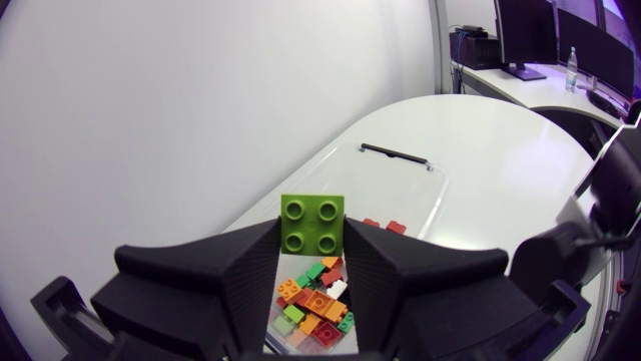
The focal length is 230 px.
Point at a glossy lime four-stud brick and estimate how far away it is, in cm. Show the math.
Pixel: (311, 220)
Endpoints: (310, 255), (311, 194)
Size in pixels = √((311 - 310)² + (255 - 194)²) = 61 px
Actual size ≈ 3.1 cm
Distance = focal length · actual size / size in pixels = 230 · 3.1 / 61 = 11.7 cm
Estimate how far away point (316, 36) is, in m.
0.575
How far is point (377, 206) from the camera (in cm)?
38.7
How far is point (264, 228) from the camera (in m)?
0.090
